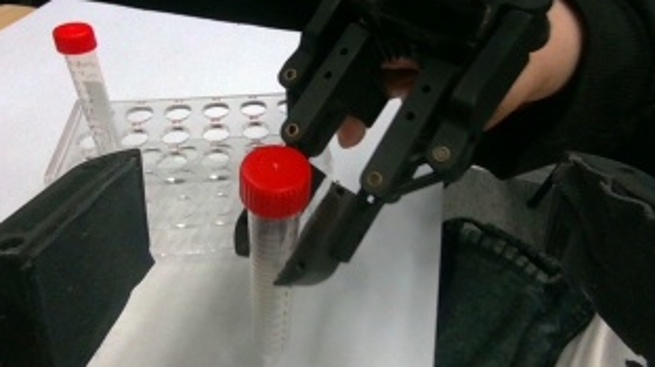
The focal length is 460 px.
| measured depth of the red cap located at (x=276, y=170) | 133 mm. |
